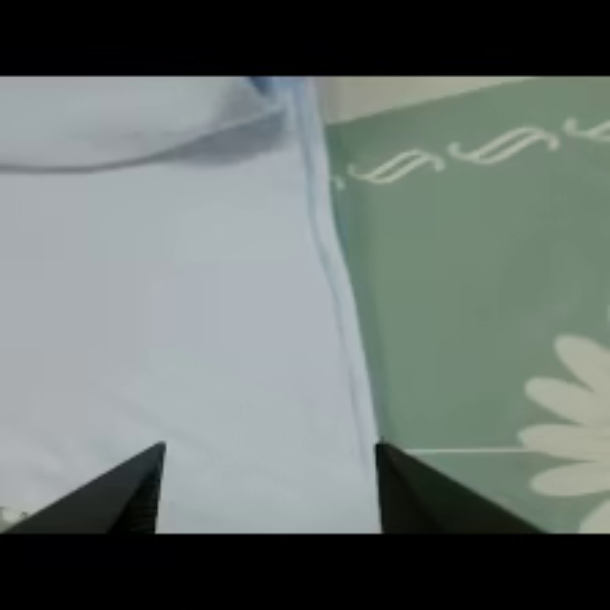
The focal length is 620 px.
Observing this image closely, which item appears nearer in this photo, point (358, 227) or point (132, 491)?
point (132, 491)

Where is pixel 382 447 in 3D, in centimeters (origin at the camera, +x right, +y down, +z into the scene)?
(3.6, 3.3, 19.1)

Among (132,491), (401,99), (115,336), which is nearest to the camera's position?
(132,491)

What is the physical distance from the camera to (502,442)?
0.825 ft

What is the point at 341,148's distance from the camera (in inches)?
9.19

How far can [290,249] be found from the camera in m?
0.260

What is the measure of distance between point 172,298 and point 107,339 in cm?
4.7

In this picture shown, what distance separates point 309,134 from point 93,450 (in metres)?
0.211

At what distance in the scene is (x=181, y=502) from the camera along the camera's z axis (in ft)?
1.113

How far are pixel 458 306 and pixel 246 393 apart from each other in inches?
4.29

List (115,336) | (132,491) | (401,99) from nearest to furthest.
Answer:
(132,491), (401,99), (115,336)

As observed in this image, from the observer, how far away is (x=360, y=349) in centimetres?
26.5

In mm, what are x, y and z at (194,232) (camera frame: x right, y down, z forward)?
(-31, -47, 273)

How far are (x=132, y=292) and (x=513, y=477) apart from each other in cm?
18.8

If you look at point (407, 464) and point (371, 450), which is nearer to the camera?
point (407, 464)

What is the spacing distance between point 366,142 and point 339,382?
102 millimetres

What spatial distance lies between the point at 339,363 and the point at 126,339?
4.27 inches

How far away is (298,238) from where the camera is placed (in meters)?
0.257

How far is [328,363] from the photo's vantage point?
275 millimetres

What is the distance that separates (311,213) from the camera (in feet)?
0.819

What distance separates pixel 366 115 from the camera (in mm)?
225

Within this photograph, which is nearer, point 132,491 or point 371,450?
point 132,491

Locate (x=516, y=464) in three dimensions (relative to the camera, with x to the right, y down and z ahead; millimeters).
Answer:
(101, 51, 252)
